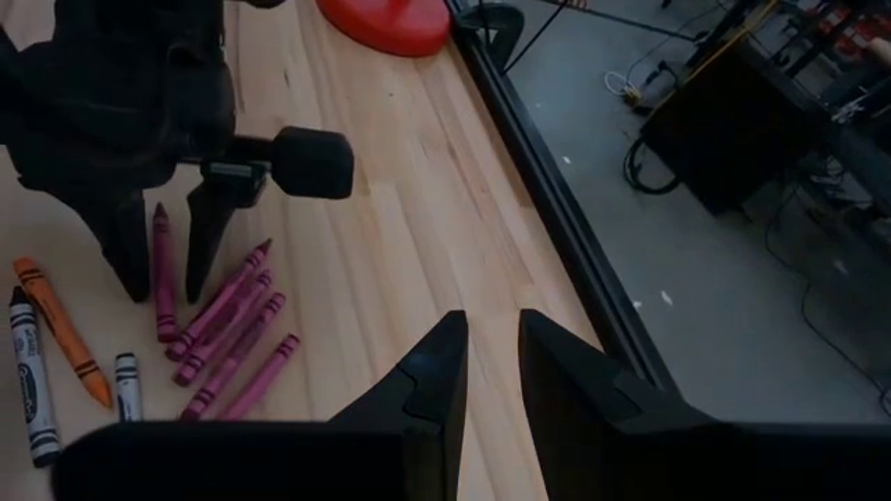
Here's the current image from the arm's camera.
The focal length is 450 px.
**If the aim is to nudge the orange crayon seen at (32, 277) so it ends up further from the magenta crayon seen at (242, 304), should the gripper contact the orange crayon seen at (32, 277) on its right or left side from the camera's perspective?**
right

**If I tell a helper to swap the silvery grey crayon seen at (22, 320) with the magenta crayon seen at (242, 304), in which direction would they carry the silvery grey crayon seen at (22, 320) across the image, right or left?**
right

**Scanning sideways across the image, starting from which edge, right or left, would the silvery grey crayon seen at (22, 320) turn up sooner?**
left

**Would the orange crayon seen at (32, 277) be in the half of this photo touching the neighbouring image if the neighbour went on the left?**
yes

